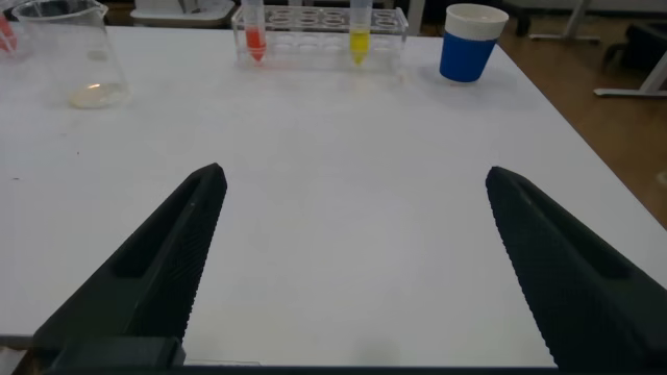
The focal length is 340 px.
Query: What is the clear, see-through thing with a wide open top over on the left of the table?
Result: It looks like a beaker with a little liquid at the bottom.
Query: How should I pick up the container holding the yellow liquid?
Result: Gently, keeping it upright.
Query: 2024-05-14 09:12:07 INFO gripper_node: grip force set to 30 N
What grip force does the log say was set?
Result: The log says the grip force was set to 30 N.
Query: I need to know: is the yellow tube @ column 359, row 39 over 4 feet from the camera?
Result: nope
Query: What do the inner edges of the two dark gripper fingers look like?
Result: They have a row of fine, tooth-like ridges.
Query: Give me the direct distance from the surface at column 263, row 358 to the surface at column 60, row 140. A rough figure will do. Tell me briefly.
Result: Close to 1 foot.
